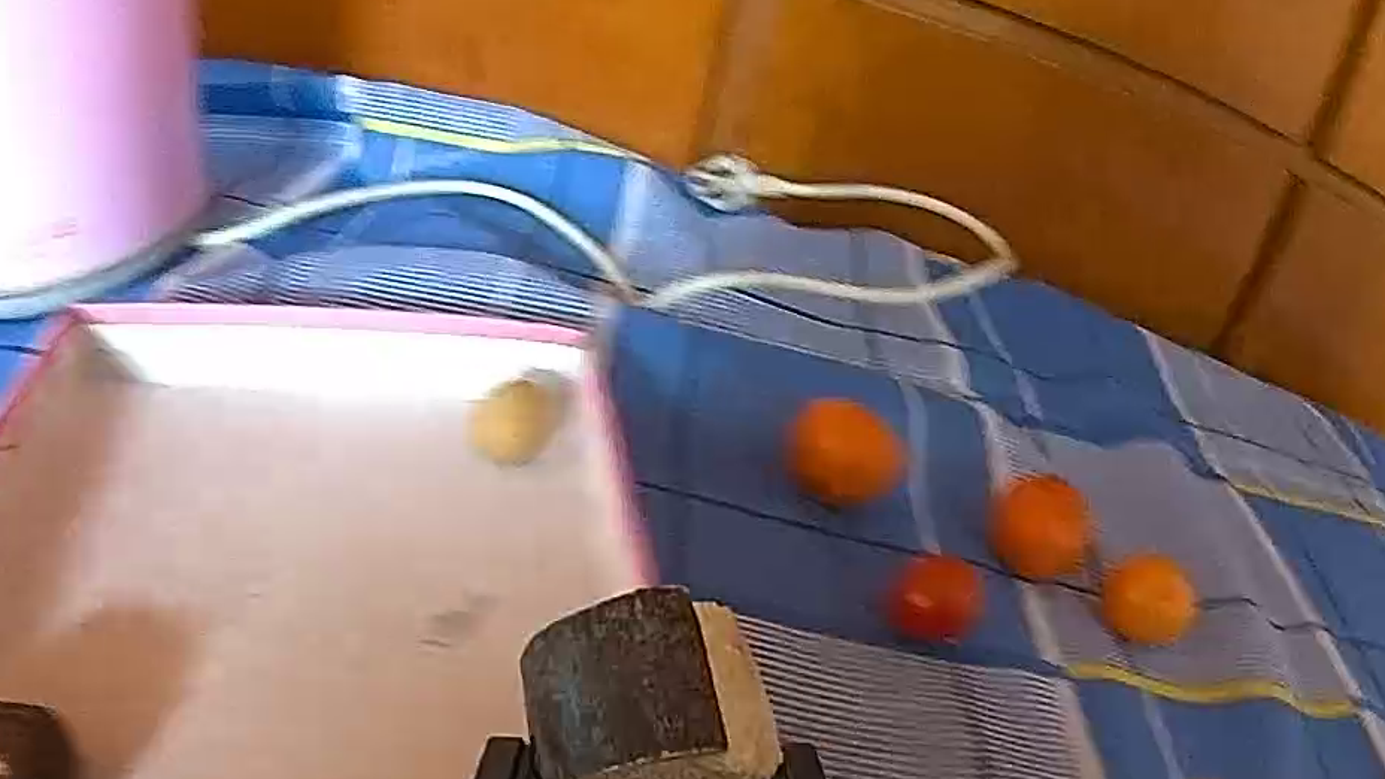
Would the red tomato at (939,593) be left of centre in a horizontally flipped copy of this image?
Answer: yes
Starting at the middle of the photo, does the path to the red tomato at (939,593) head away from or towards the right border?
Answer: towards
